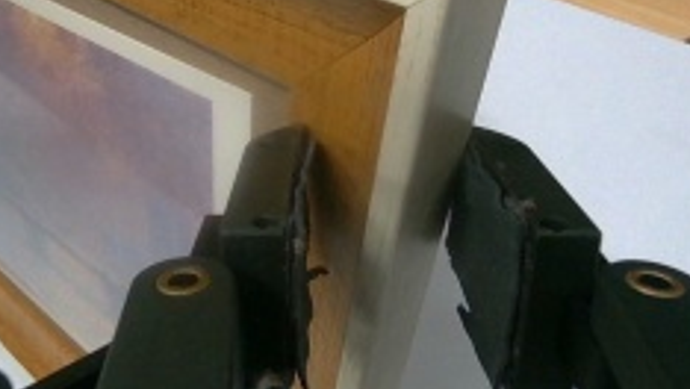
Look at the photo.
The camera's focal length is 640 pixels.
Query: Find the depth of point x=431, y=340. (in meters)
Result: The depth is 0.247 meters.
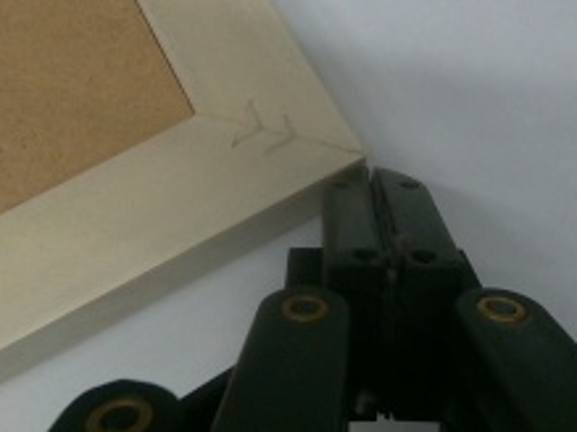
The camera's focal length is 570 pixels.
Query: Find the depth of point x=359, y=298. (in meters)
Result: The depth is 0.079 meters.
